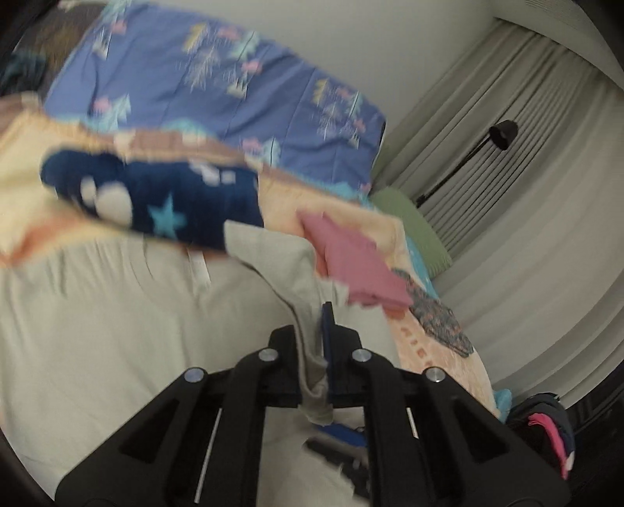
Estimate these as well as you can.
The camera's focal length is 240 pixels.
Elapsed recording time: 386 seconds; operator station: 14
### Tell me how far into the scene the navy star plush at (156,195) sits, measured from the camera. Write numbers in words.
Ten inches

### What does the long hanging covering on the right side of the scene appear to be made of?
Pale woven fabric

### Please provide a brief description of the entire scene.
A black gripper holds part of a pale garment that is spread out on a bed. Several folded textiles in various colours lie around it. A black lamp and long curtains are visible in the background.

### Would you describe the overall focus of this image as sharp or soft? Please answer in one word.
Soft

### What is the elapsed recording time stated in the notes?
386 seconds

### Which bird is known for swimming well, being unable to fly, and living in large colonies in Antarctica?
The penguin

